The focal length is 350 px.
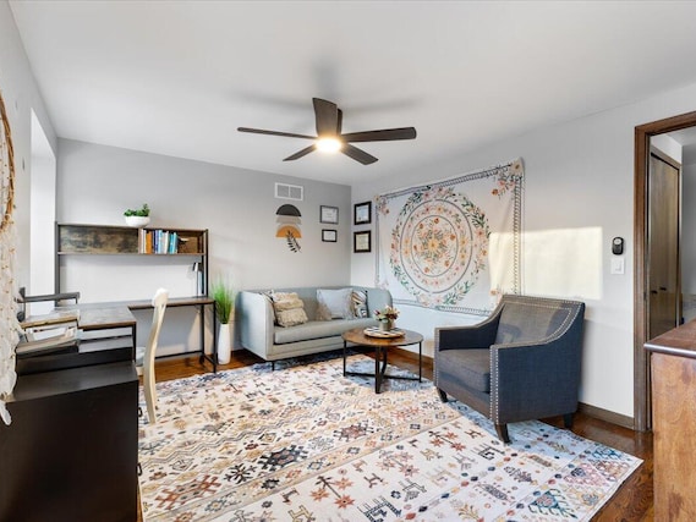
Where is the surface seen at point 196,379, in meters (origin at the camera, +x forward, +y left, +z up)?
(3.42, 1.47, -1.15)

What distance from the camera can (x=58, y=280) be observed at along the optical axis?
10.9 ft

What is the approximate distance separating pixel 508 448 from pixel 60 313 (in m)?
3.23

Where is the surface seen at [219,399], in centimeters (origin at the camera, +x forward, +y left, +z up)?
(296, 108, -116)

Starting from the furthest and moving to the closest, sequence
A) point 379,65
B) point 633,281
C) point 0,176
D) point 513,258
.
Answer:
point 513,258
point 633,281
point 379,65
point 0,176

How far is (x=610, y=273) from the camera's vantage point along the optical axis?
262cm

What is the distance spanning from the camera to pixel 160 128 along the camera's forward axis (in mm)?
3135

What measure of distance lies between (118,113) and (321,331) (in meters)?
2.73

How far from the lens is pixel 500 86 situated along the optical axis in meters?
2.30

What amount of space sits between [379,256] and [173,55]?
131 inches

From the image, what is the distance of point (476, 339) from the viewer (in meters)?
2.97

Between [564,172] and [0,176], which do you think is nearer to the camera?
[0,176]

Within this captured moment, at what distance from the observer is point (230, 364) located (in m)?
3.91

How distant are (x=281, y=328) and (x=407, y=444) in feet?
6.42

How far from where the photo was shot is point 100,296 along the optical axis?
3.58m

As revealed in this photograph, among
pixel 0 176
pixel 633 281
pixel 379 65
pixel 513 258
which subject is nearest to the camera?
pixel 0 176

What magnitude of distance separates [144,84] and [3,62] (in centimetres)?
86

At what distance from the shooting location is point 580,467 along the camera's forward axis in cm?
200

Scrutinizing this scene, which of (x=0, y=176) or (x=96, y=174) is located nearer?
(x=0, y=176)

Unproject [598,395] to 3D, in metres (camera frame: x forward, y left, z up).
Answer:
(2.68, -1.92, -1.03)

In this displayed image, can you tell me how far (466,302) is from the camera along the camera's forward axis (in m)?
3.68

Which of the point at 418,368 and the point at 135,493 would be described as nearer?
the point at 135,493

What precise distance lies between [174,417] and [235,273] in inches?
79.7
